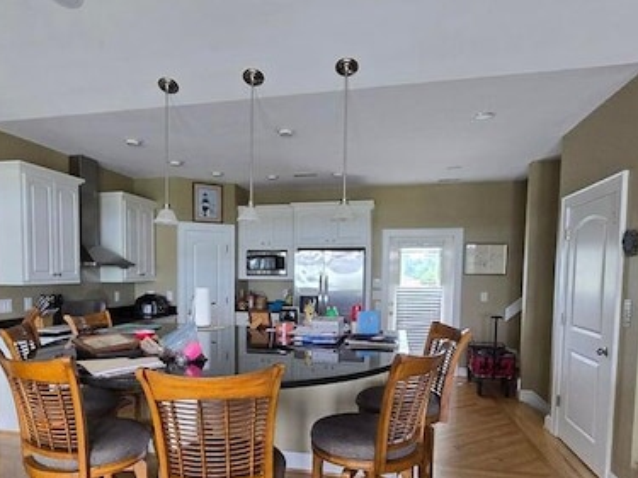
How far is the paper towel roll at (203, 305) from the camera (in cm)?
276.2
